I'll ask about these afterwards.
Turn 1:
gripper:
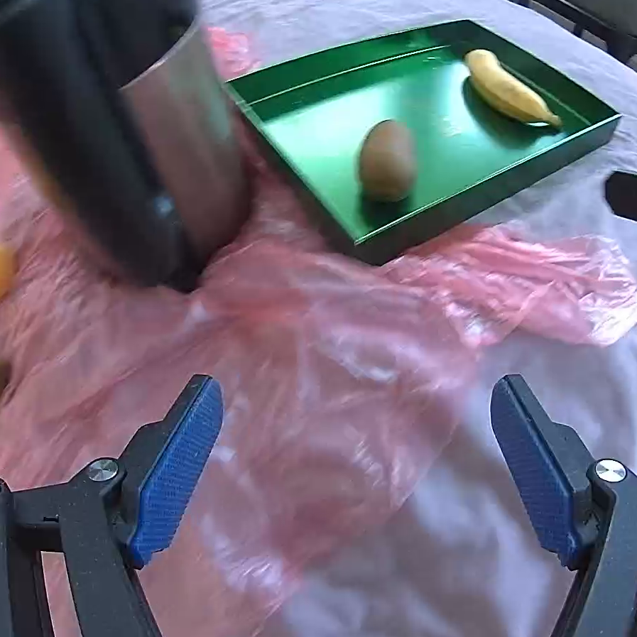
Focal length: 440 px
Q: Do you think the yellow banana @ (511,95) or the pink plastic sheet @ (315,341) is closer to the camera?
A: pink plastic sheet
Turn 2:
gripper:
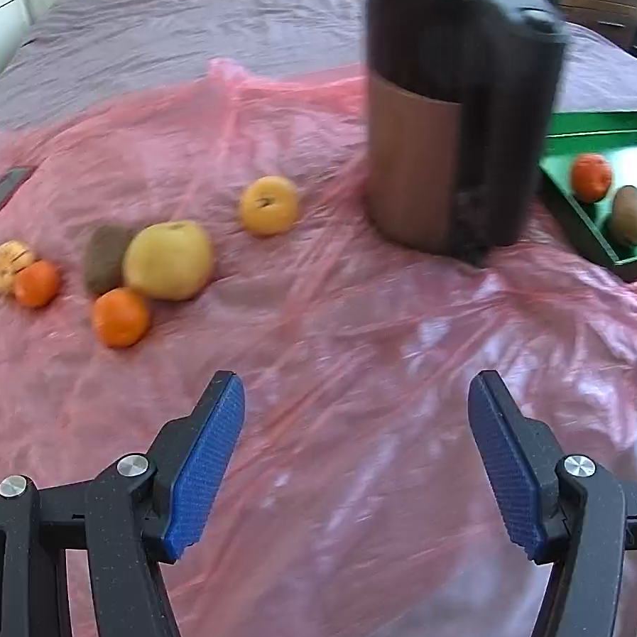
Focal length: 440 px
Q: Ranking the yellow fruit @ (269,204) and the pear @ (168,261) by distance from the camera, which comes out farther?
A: yellow fruit
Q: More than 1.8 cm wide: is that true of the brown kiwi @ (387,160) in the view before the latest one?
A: yes
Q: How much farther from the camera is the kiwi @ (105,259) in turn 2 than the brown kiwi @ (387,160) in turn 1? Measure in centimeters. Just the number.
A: 5.0
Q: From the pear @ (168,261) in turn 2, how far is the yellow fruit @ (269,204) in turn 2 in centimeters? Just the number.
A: 10.0
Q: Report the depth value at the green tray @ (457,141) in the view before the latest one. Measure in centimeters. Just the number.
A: 34.9
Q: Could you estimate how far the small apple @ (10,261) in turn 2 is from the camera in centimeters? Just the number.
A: 33.2
